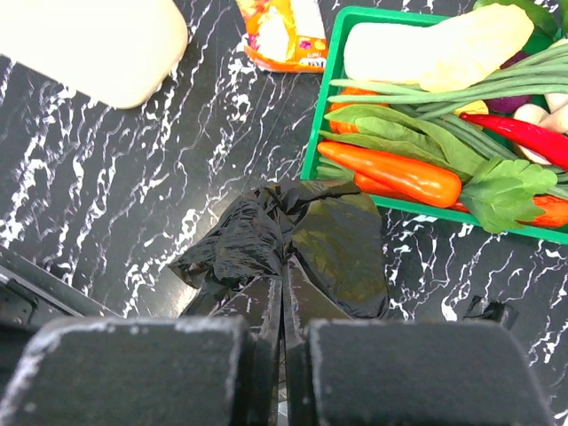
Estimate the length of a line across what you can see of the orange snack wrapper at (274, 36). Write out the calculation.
True size ≈ 11.4 cm
Edge pixels: (248, 36), (324, 36)
Size in the image = 324 − 248 = 76 px
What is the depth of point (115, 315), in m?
0.544
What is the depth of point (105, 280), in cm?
54.9
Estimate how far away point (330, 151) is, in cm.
43.7
